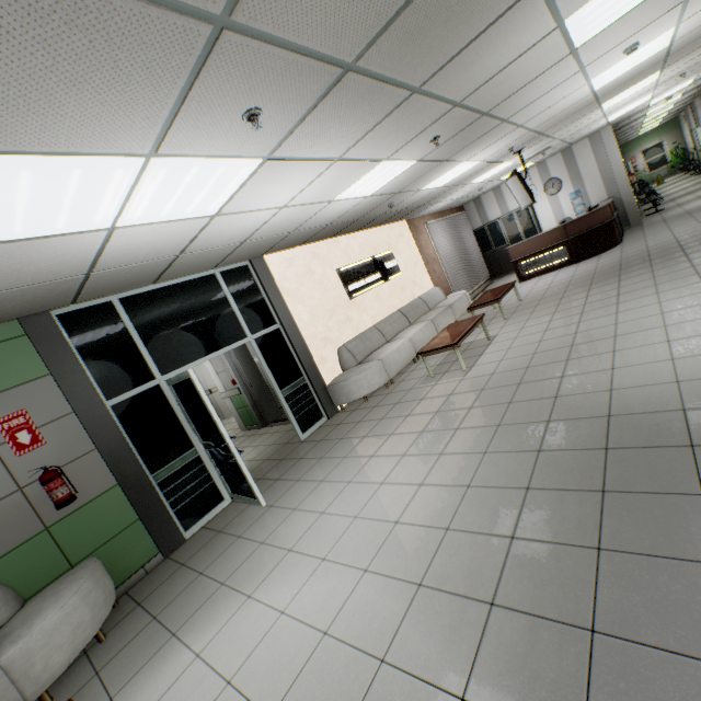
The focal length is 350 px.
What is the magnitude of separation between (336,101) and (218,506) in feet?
16.5

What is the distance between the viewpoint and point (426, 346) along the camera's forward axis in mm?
6383

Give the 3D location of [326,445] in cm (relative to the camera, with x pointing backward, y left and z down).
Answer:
(-552, 37, 149)

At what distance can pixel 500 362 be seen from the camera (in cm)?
556

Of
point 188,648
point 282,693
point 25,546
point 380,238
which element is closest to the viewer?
point 282,693

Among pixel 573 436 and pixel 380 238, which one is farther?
pixel 380 238

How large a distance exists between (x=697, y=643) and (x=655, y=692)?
29 cm

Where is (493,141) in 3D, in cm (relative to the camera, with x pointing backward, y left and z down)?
(-612, -250, -364)

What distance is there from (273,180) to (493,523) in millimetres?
3574

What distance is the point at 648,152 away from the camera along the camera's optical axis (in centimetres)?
2350

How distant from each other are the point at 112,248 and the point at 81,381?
188cm

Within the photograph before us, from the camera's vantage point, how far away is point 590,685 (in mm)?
1518

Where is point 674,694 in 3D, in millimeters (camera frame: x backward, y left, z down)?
(-1382, -1276, 1358)

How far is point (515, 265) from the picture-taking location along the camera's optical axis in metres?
11.0

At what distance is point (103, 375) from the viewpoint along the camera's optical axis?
439cm

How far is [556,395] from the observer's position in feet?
12.6

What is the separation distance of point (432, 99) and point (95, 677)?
5.90m

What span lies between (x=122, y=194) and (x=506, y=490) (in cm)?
369

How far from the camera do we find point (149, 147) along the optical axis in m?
2.16

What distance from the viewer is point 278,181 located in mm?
3541

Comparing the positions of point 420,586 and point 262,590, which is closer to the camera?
point 420,586

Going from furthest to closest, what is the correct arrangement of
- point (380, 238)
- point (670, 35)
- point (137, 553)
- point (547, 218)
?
point (547, 218)
point (380, 238)
point (670, 35)
point (137, 553)

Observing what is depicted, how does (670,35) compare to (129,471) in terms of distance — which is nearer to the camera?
(129,471)
